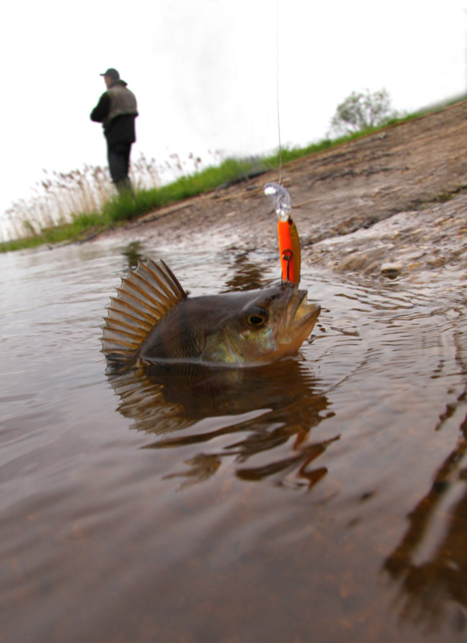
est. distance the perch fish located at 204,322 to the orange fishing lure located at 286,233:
7.8 centimeters.
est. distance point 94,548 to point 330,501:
9.0 centimeters.
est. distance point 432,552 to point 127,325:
25.7 centimeters.
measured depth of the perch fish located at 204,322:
38.0 centimeters.
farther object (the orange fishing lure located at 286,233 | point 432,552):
The orange fishing lure located at 286,233.
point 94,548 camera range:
23.4 centimeters.
